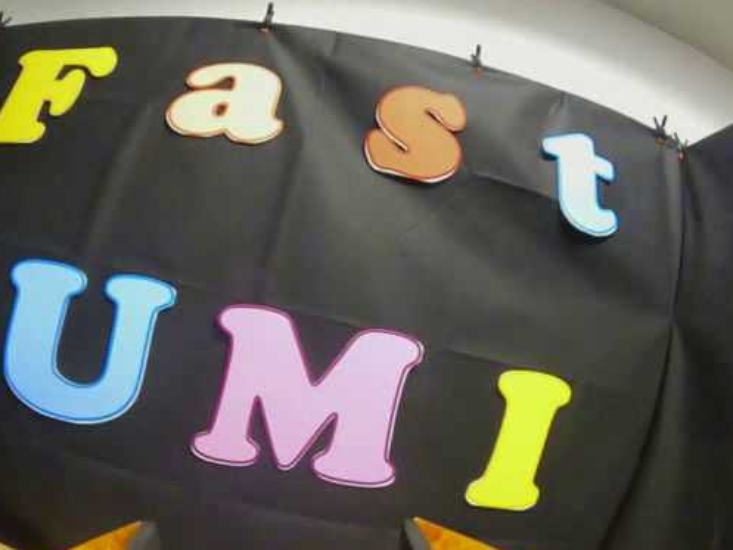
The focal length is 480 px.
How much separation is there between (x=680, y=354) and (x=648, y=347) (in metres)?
0.090

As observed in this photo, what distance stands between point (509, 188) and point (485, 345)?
1.218 ft

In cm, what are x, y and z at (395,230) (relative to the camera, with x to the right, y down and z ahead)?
(5.6, -9.5, 89.8)

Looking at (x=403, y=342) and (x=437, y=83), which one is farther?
(x=437, y=83)

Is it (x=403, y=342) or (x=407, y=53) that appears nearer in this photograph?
(x=403, y=342)

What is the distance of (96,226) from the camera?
33.19 inches

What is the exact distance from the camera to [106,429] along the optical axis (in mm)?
730

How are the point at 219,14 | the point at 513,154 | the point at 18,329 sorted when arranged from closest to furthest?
the point at 18,329
the point at 513,154
the point at 219,14

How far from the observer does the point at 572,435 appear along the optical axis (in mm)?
817

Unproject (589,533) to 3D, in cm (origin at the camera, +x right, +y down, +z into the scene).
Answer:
(47.6, 56.1, 76.6)

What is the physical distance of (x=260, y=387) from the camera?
0.781 metres

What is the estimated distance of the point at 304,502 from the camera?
0.730 m

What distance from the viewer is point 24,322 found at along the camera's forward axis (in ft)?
2.525

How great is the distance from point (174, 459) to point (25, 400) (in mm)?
335

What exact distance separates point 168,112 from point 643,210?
3.538 ft

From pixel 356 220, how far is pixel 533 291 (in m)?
0.367

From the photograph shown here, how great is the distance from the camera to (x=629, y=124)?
1068mm

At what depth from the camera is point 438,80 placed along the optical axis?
1.036 m

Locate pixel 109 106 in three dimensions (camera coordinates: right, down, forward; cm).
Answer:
(-55.9, -46.4, 93.5)

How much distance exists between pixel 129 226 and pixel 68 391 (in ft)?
1.255

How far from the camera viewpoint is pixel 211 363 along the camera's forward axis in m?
0.786

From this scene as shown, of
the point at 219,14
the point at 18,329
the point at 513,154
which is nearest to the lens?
the point at 18,329
